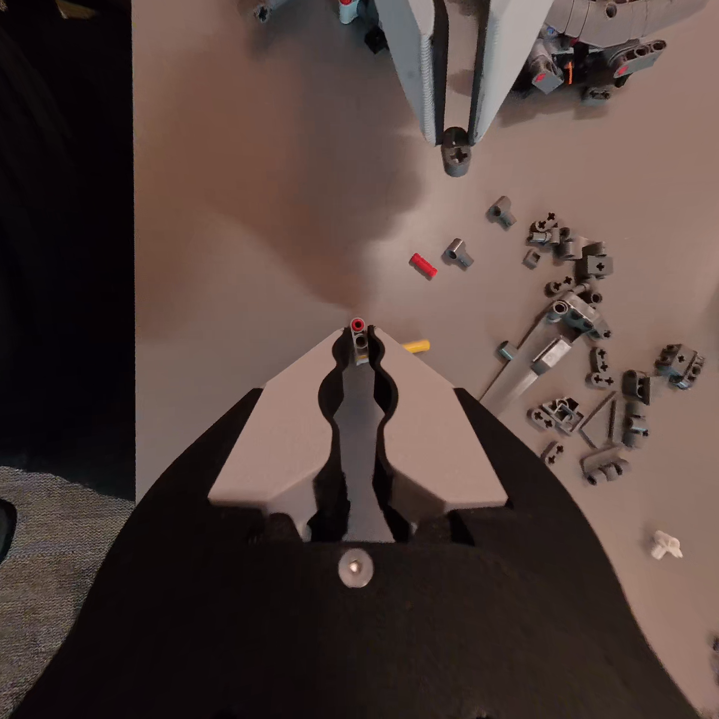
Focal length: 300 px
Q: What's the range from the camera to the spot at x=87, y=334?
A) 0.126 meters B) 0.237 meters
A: B)
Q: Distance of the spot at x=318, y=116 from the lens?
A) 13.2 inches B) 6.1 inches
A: B)
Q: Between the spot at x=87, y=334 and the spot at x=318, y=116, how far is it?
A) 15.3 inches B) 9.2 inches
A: B)
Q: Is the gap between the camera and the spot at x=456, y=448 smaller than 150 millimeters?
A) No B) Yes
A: B)
